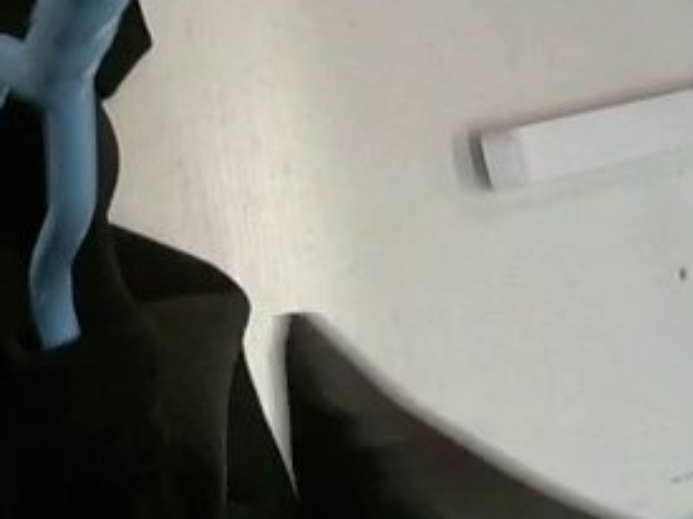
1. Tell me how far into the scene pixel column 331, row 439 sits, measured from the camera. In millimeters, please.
The depth is 98 millimeters.
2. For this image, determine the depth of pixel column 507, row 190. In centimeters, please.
I'd estimate 52.1 centimeters.
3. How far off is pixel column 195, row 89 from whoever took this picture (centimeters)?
Estimated at 44.0 centimeters.
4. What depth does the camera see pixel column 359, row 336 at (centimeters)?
About 48.4 centimeters.
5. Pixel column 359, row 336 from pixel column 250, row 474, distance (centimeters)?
The distance is about 8.5 centimeters.
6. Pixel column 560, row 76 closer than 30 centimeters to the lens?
No
